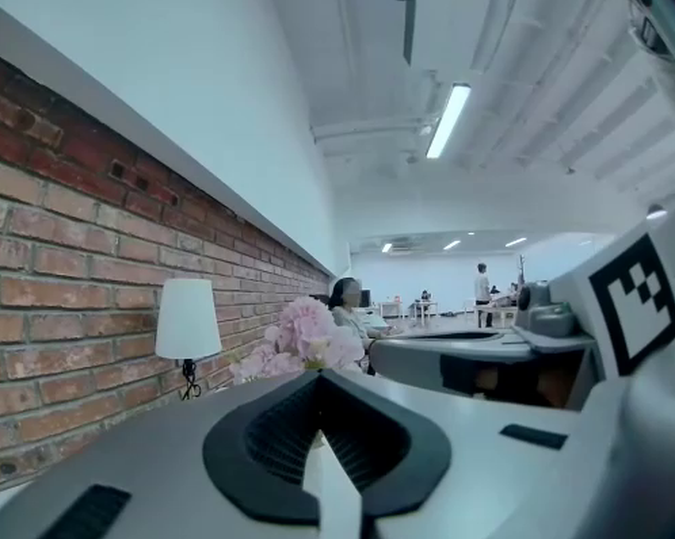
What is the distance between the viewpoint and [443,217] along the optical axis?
3303 millimetres

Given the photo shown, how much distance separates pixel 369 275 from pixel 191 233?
16.419ft

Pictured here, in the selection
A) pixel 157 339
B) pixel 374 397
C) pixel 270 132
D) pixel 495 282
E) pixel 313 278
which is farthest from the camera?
pixel 495 282

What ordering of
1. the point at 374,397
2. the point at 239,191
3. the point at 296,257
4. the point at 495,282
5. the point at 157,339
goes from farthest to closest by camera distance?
the point at 495,282 → the point at 296,257 → the point at 239,191 → the point at 157,339 → the point at 374,397

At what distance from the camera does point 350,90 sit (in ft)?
5.76

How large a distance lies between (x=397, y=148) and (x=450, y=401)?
313.5 cm

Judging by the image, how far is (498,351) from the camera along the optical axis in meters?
0.08

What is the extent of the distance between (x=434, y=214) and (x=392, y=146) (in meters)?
1.39

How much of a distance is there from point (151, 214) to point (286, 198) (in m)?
0.74

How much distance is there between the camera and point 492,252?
5.07 m

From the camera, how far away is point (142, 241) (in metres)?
0.37

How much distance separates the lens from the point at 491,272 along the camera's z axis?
16.719 ft

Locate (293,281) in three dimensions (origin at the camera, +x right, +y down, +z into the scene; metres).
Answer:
(-0.336, 0.087, 1.530)

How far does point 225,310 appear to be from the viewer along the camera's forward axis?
69.8 cm

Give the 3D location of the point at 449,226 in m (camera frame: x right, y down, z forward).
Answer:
(1.929, -0.738, 3.301)

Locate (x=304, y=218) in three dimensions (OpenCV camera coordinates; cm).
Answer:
(-23.5, -36.7, 143.1)

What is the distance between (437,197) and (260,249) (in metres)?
3.34

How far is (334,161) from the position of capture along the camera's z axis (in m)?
2.85

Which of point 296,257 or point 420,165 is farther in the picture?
point 420,165

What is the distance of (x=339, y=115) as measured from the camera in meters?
2.12

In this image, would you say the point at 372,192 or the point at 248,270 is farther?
the point at 372,192

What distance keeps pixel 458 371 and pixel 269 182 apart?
947 millimetres

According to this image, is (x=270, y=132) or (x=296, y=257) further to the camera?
(x=296, y=257)
